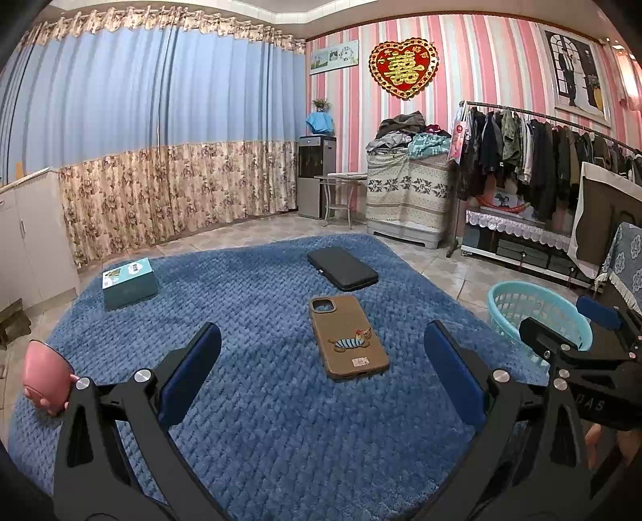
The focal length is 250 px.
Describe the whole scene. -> Several small items, including a phone case and a pink cup, sit on a blue quilted surface in front of dark gripper jaws. Behind it is a tiled room with long blue and floral curtains, a pink striped wall and a rack full of clothes. A red heart-shaped decoration and framed pictures hang on the wall.
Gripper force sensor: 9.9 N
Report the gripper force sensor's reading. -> The gripper force sensor reads 9.9 N.
is the brown phone case at (348, 338) closer than 17 centimetres to the camera -> No
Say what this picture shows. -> A room seen from between gripper jaws, with a phone case, a black item, a small box and a pink cup on a blue quilted surface.
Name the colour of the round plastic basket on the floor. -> Light turquoise
